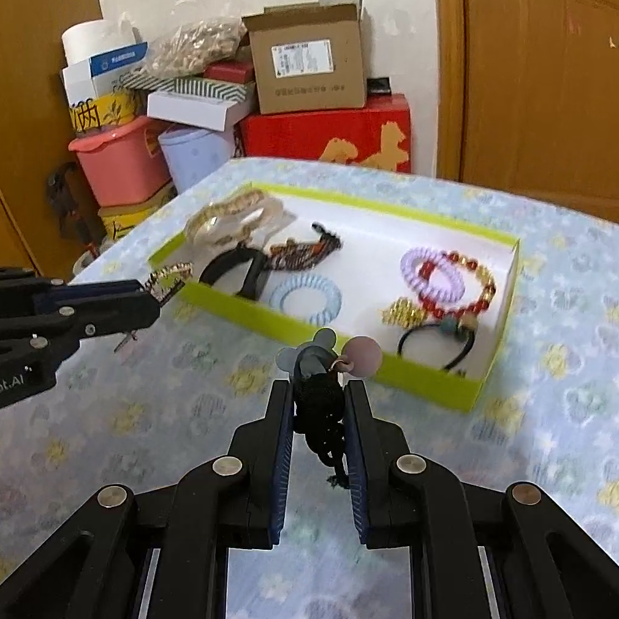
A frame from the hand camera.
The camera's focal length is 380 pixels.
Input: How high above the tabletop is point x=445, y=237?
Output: 1.6 cm
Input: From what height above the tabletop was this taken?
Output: 19.7 cm
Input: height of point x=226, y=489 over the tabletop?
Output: 12.1 cm
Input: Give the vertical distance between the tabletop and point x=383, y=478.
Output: 11.5 cm
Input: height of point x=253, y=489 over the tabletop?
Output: 11.8 cm
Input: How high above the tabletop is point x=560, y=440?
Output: 0.0 cm
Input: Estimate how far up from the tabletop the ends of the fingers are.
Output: 8.3 cm
